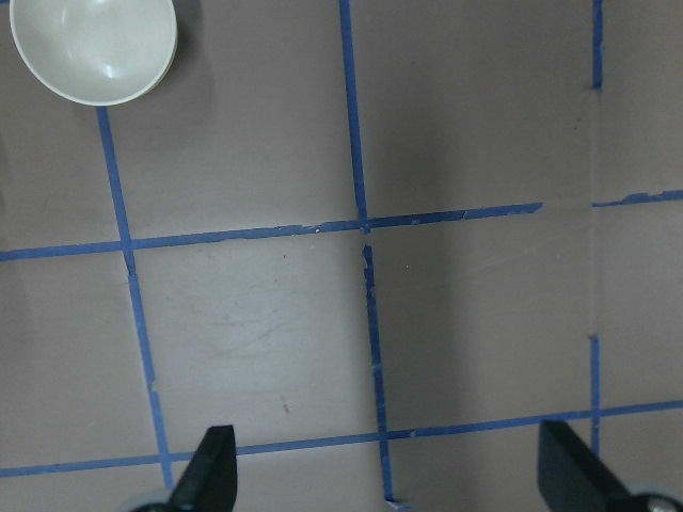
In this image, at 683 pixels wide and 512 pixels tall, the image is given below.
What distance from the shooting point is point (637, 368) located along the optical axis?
546 mm

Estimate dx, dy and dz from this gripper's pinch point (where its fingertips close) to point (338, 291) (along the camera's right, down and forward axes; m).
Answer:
(-0.018, -0.022, 0.355)

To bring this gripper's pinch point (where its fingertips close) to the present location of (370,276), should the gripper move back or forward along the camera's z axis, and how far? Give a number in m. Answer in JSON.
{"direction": "forward", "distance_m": 0.354}

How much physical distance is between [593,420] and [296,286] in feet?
1.206

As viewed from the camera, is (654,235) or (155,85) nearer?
(155,85)

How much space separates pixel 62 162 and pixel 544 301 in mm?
508

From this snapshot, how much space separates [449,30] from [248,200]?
0.834 feet

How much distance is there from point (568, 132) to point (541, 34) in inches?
3.85

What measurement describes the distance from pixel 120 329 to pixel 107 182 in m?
0.150

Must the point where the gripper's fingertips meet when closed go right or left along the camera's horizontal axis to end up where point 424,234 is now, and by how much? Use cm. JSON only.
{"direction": "right", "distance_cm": 6.9}

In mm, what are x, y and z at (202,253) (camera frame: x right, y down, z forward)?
(-144, -5, 502)

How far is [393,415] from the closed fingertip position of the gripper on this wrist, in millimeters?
403

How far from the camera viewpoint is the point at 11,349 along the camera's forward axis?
510mm

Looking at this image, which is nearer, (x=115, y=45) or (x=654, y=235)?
(x=115, y=45)

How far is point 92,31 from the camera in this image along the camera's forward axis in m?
0.449

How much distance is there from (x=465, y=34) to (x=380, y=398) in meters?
0.381

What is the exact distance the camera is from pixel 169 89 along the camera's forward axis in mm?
471

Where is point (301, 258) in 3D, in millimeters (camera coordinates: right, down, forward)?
(-44, 1, 507)

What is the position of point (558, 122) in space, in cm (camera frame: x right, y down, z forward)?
(21.3, -13.5, 49.1)

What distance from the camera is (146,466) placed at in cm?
54.2

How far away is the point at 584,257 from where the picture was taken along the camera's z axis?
1.700ft

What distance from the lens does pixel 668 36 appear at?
481 mm

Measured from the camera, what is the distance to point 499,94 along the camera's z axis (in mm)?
485

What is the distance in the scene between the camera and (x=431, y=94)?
483mm

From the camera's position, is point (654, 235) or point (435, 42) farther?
point (654, 235)
